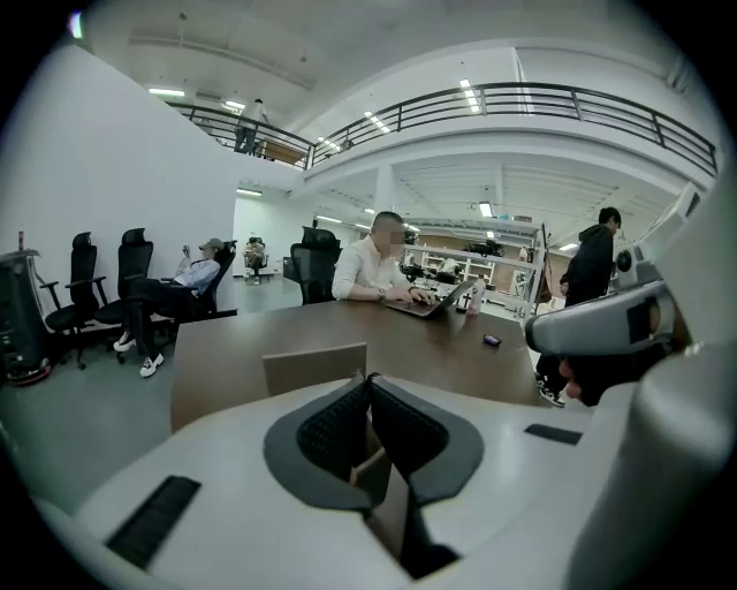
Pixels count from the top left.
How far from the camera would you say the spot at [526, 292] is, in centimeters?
Seen from the camera, the spot at [526, 292] lies at a depth of 182.7 centimeters.
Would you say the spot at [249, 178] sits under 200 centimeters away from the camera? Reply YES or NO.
NO.
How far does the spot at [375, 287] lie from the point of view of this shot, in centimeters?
The estimated depth of the spot at [375, 287] from the camera is 105.3 centimeters.
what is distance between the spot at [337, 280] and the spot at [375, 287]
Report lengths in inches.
The distance from the spot at [337, 280] to the spot at [375, 287] is 10.8 inches.
